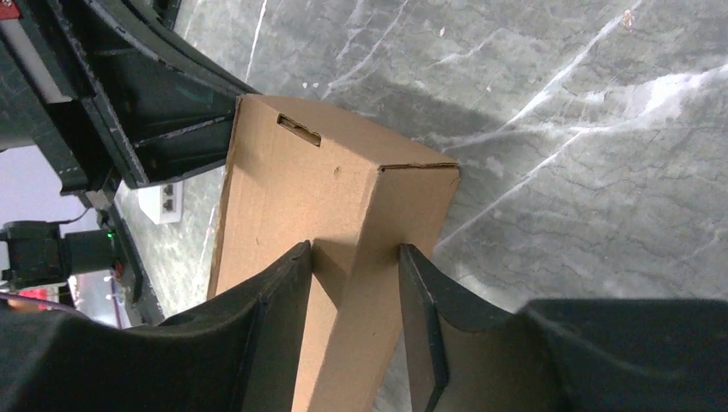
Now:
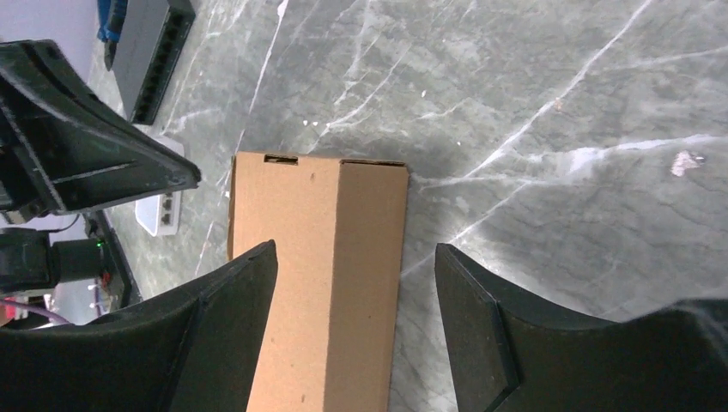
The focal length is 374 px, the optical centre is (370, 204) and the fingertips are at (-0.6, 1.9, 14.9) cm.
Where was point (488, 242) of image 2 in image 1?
[529, 212]
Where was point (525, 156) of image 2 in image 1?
[580, 96]
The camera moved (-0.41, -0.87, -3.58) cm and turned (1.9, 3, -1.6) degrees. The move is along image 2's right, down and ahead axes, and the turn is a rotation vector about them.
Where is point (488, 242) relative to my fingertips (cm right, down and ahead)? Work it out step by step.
Same point in image 1: (529, 212)
Lens distortion: small
Corrected for the turn = (529, 212) rotated by (-1.9, -3, 1.6) degrees = (506, 228)
Shift in x = 506 - 488 = 18 px
Pixels from centre = 506 - 370 = 136 px
Depth = (focal length × move right - pixels from centre × move ahead) / shift = (374 × (-0.41) - 136 × (-3.58)) / 18 = (-153.34 - (-486.88)) / 18 = 333.54 / 18 = 18.5 cm
Right of the camera = (x - centre x) × depth / focal length = (488 - 370) × 18.5 / 374 = 5.8 cm
Down from the camera = (y - centre y) × depth / focal length = (242 - 204) × 18.5 / 374 = 1.9 cm
From the fingertips = (right, down, depth) - fingertips = (5.8, 1.9, 18.5) - (-0.6, 1.9, 14.9) = (6.4, 0.0, 3.6) cm
If I closed now, would that point be between the fingertips? no
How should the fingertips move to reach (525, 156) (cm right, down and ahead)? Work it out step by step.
Same point in image 1: (580, 96)
Lens distortion: small
Corrected for the turn = (580, 96) rotated by (-1.9, -3, 1.6) degrees = (556, 117)
Shift in y = 117 - 156 = -39 px
Pixels from centre = 117 - 204 = -87 px
Depth = (focal length × move down - pixels from centre × move ahead) / shift = (374 × (-0.87) - (-87) × (-3.58)) / (-39) = (-325.38 - 311.46) / (-39) = -636.84 / (-39) = 16.3 cm
Right of the camera = (x - centre x) × depth / focal length = (525 - 370) × 16.3 / 374 = 6.8 cm
Down from the camera = (y - centre y) × depth / focal length = (156 - 204) × 16.3 / 374 = -2.1 cm
From the fingertips = (right, down, depth) - fingertips = (6.8, -2.1, 16.3) - (-0.6, 1.9, 14.9) = (7.4, -4.0, 1.4) cm
If I closed now, would that point be between the fingertips? no
